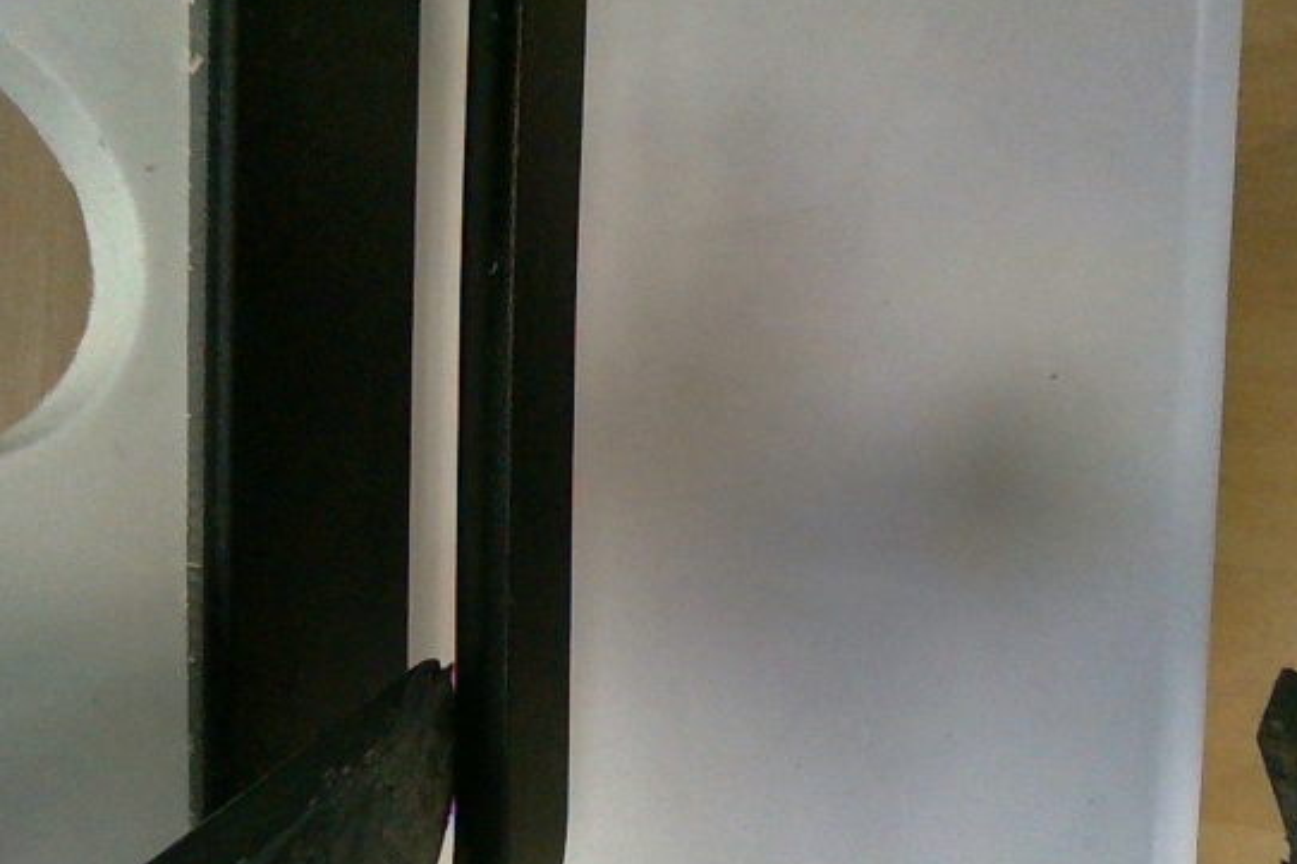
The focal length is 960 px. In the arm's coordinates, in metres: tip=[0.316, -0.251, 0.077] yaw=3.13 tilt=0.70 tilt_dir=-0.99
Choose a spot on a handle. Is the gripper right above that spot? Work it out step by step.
Handle: pixel (518, 410)
Going straight down, the gripper lands at: (1038, 629)
Gap right in the image ≈ -0.027 m
Gap up in the image ≈ 0.028 m
Image right, in the arm's axes = (cos(yaw), sin(yaw)) = (cos(3.13), sin(3.13)) = (-1.000, 0.012)
Image up, in the arm's axes = (-sin(yaw), cos(yaw)) = (-0.012, -1.000)
Move = gap right * image right + gap up * image up = -0.027 * (-1.000, 0.012) + 0.028 * (-0.012, -1.000) = (0.027, -0.028) m
Goal = tip + move = (0.316, -0.251) + (0.027, -0.028) = (0.343, -0.279) m
Distance to move = sqrt(0.027^2 + (-0.028)^2) = 0.039 m
Lined up (within 0.02 m)? 0.039 >= 0.02, so no
